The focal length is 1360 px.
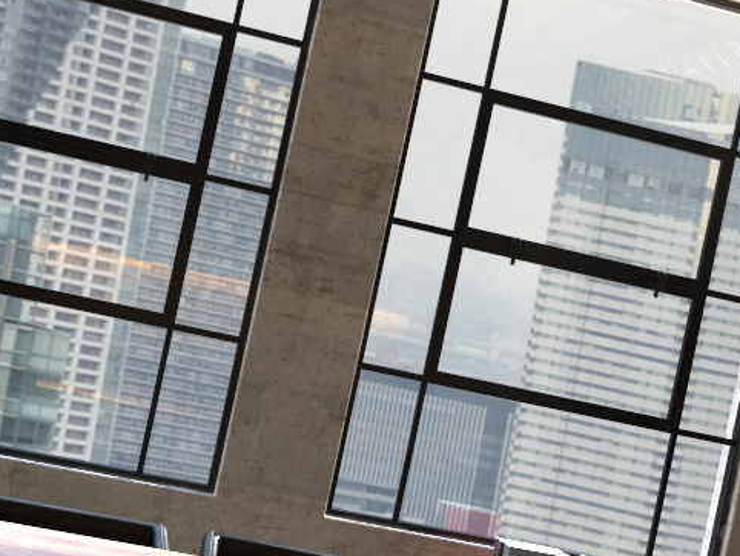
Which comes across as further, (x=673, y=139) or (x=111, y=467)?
(x=673, y=139)

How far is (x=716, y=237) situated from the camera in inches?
236

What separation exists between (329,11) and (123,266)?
134cm

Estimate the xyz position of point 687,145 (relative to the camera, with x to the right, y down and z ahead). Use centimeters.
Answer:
(139, -58, 597)

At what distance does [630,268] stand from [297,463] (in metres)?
1.68

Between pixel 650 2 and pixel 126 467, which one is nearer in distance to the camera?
pixel 126 467

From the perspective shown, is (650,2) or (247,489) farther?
(650,2)

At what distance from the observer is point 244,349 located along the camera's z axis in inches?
220

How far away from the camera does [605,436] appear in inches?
233

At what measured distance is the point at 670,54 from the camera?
5.97 metres

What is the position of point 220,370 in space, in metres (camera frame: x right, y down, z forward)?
(-0.62, 0.38, 5.60)

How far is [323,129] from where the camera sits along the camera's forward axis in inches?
221

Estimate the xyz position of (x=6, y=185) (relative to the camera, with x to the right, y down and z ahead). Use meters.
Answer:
(-1.45, -0.37, 5.44)

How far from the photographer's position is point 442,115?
5776 millimetres

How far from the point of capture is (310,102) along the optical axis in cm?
560

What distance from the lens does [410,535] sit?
5673mm

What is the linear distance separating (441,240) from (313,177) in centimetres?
62

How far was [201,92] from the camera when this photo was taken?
5583 mm

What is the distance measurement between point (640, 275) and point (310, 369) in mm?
1513

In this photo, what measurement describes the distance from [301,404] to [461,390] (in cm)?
70

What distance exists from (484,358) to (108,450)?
1.62 m
